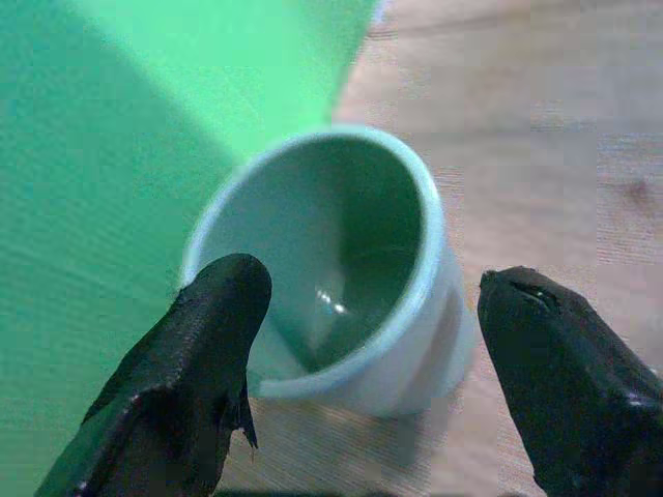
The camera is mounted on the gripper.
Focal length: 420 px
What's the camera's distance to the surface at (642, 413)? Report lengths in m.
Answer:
The depth is 0.058 m.
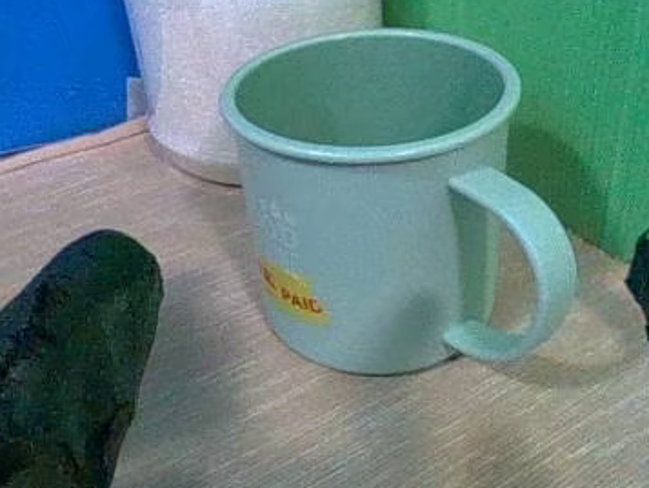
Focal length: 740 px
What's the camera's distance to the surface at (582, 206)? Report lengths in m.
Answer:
The depth is 0.260 m.
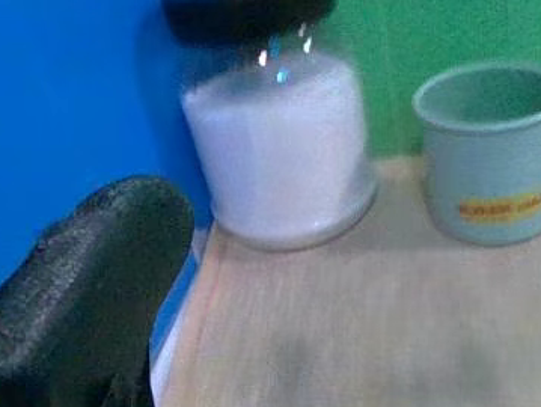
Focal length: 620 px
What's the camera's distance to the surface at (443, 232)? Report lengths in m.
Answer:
The depth is 0.369 m.
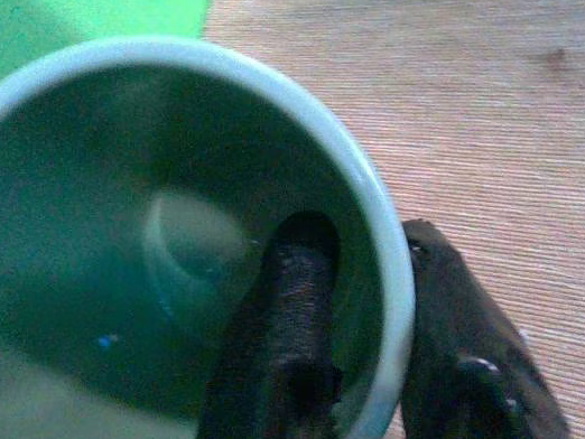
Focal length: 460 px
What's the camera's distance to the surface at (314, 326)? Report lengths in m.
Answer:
The depth is 0.064 m.
